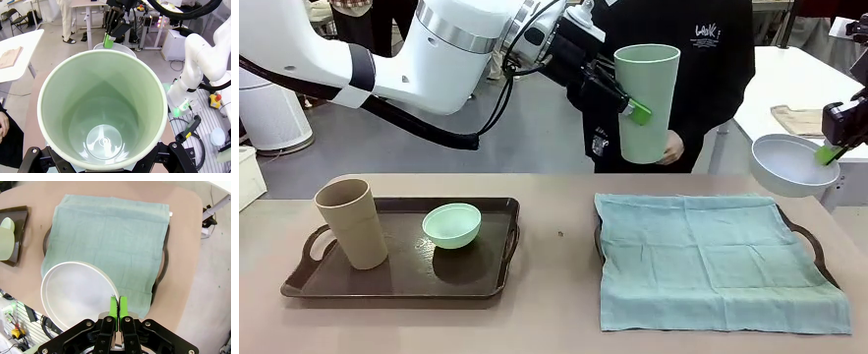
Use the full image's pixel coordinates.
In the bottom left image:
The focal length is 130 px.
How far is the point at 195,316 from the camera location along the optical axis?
122.3 centimetres

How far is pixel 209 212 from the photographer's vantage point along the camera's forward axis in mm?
736

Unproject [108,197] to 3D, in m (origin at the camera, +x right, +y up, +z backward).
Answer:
(-0.029, 0.251, -0.402)

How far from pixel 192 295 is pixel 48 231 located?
1.39m

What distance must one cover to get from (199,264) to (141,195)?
1.15 meters

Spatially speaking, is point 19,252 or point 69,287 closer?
point 69,287

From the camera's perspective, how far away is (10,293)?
50.5 centimetres

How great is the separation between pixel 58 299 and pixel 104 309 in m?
0.07

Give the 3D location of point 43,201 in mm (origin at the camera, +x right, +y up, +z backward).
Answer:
(-315, 295, -447)

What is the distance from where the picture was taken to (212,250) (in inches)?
45.58

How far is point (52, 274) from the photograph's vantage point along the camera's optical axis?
170mm

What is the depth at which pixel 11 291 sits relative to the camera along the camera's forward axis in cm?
50.3

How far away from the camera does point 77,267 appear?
166 mm

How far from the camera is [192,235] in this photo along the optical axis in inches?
14.39

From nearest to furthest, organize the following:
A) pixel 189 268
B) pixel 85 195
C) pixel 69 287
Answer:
pixel 69 287, pixel 189 268, pixel 85 195

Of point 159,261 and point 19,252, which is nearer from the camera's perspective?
point 159,261

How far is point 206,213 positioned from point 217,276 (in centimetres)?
76.4
